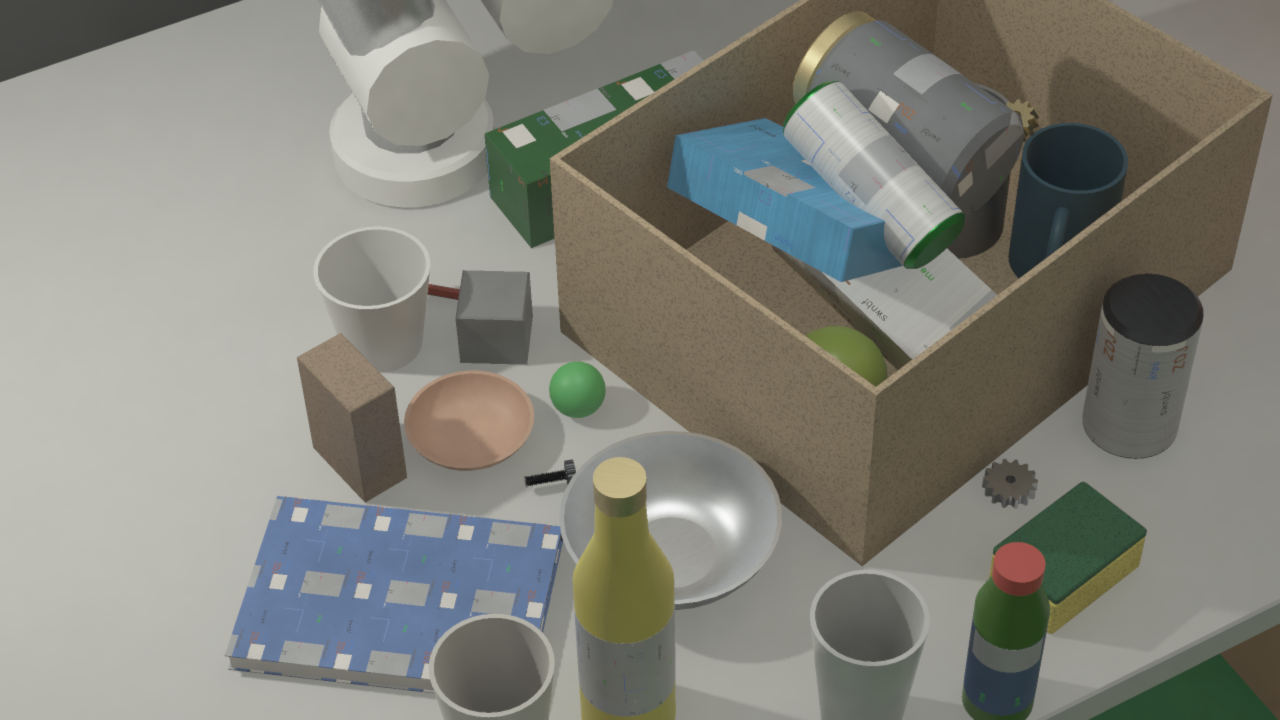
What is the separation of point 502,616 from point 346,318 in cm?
32.0

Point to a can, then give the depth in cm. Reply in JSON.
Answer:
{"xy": [1141, 365], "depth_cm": 155.5}

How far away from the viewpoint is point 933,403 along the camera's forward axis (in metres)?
1.51

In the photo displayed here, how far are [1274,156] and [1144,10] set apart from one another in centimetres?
19.6

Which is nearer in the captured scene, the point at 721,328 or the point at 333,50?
the point at 721,328

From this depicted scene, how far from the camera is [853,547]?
5.130ft

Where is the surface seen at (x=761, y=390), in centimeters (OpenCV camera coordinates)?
(8.0, 2.0, 154.6)

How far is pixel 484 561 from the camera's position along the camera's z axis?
61.31 inches

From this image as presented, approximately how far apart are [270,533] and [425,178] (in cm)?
34.0

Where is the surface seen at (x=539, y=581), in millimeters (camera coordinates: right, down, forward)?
(-66, 145, 1545)

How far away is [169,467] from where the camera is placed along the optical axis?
1638mm

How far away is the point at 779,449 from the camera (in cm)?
156.9

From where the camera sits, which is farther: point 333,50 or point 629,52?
point 629,52

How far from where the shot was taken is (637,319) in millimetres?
1622

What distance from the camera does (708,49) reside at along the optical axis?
1.93m

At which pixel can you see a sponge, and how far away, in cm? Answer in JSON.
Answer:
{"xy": [1081, 550], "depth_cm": 152.5}

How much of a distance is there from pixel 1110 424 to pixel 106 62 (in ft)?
2.87

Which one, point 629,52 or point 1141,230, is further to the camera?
point 629,52

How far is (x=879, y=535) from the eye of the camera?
1.56 m
